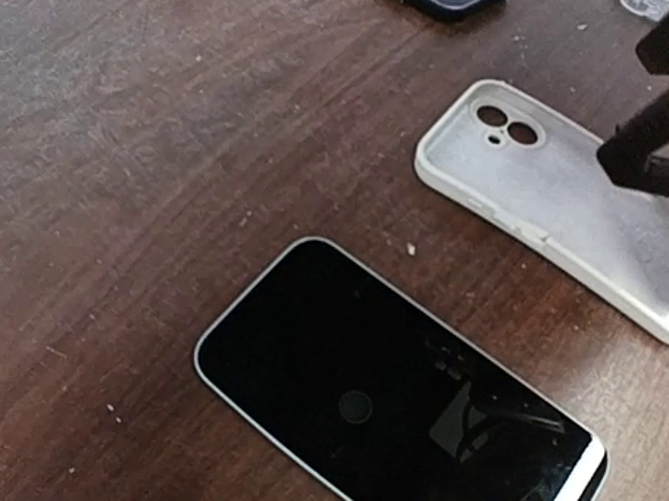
Measure how far the phone located at (x=396, y=416) and the surface at (x=243, y=90) are from each other.
(A) 6.9 in
(B) 13.8 in
(C) 27.6 in
(A) 6.9 in
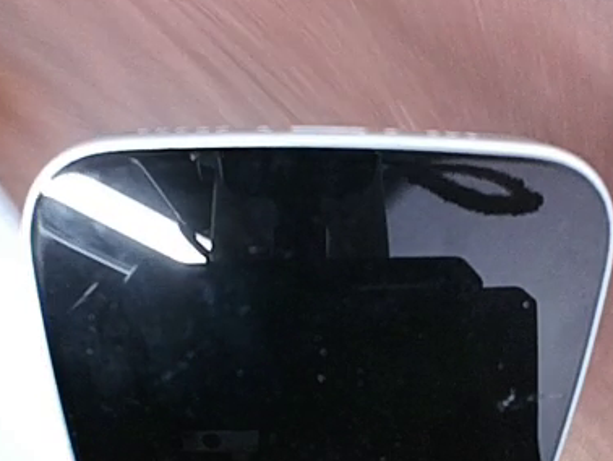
Measure how far the phone located at (x=315, y=385) and the surface at (x=148, y=208) are from each other.
(A) 0.3 in
(B) 1.2 in
(C) 0.6 in
(D) 0.2 in
(B) 1.2 in
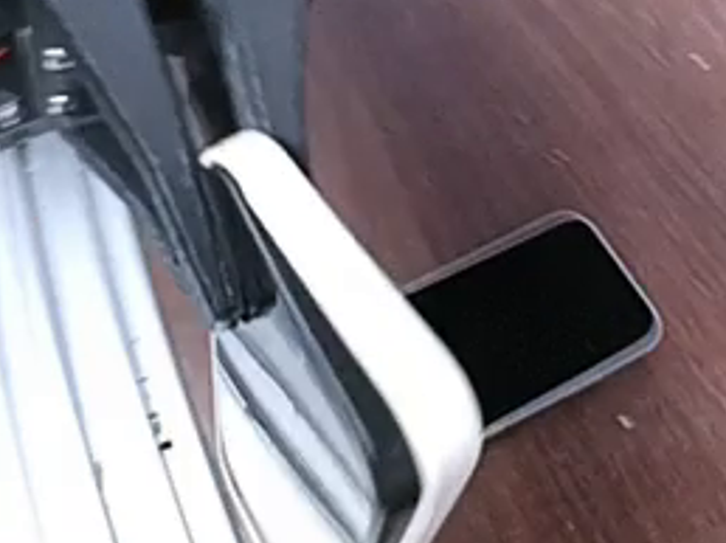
Measure how far the phone located at (x=533, y=319) and the surface at (x=237, y=153) are from each other.
(A) 9.6 in
(B) 14.0 in
(A) 9.6 in
